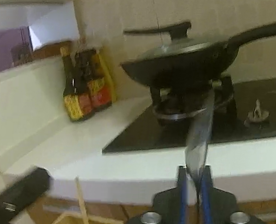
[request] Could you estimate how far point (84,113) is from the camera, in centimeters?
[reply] 80.1
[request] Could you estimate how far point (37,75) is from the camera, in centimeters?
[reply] 75.0
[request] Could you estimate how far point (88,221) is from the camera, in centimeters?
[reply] 21.7
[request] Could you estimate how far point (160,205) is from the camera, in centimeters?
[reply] 9.0
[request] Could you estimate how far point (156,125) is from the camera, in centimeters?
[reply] 52.9
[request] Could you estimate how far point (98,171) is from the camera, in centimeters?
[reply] 40.4
